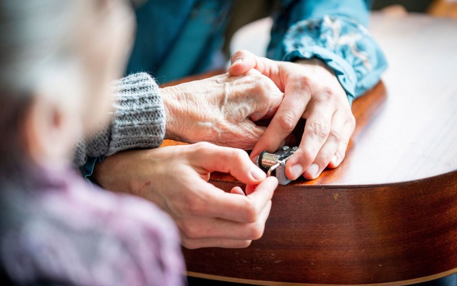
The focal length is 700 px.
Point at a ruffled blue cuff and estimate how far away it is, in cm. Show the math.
Position in the image: (338, 51)
Edges: (291, 26), (381, 72)
Size in pixels = sqrt((381 - 291)**2 + (72 - 26)**2) = 101 px
True size ~ 11.6 cm
Depth = focal length * true size / size in pixels = 700 * 11.6 / 101 = 80.4 cm
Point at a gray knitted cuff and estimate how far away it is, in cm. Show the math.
Position in the image: (128, 120)
Edges: (81, 165), (157, 85)
Size in pixels = sqrt((157 - 81)**2 + (165 - 85)**2) = 110 px
True size ~ 9.9 cm
Depth = focal length * true size / size in pixels = 700 * 9.9 / 110 = 63.0 cm
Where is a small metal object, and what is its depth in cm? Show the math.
Position in the image: (276, 163)
Edges: (269, 176), (287, 146)
Size in pixels = sqrt((287 - 269)**2 + (176 - 146)**2) = 35 px
True size ~ 3.2 cm
Depth = focal length * true size / size in pixels = 700 * 3.2 / 35 = 64.0 cm
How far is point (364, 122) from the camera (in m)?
0.738
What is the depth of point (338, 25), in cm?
80.9
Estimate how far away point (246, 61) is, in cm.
69.4
